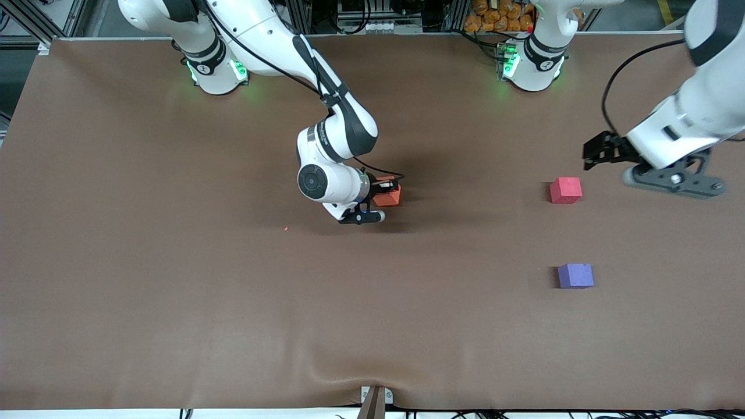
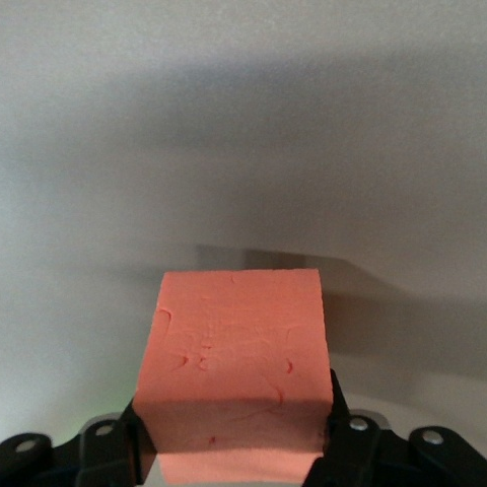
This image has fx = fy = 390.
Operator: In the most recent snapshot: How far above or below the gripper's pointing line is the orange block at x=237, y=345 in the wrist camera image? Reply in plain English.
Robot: Estimate: 1 inch up.
